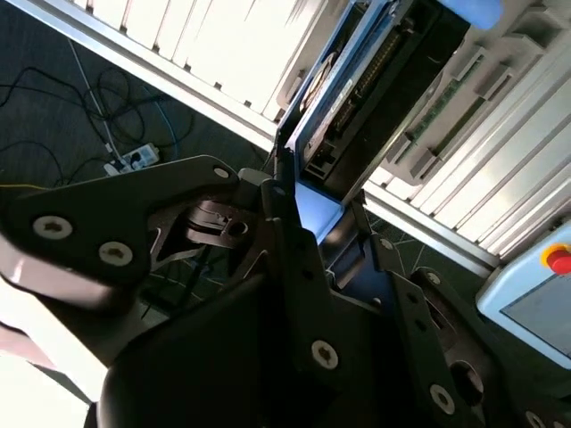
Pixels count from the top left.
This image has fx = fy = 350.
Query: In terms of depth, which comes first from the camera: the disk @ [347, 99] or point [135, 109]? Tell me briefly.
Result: The disk @ [347, 99] is closest.
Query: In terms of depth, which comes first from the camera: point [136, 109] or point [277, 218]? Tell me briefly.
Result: Point [277, 218] is closest.
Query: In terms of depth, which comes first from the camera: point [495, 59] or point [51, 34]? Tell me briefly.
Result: Point [495, 59] is closest.
